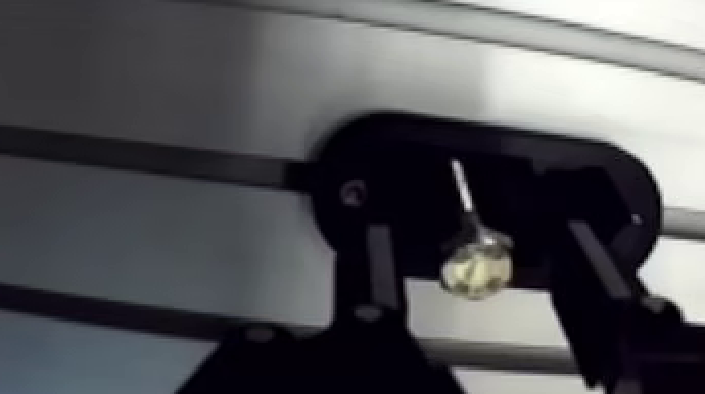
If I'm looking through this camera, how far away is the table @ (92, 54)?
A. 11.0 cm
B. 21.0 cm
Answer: B
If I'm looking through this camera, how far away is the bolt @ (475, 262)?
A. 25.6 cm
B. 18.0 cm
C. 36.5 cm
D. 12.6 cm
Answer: B
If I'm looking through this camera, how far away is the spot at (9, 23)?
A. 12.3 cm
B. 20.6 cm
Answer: B
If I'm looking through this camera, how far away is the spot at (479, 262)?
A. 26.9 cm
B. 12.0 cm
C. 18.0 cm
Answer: C
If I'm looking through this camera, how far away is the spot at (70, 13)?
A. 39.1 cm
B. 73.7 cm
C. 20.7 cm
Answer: C
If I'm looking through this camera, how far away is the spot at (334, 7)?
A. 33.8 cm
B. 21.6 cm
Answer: B
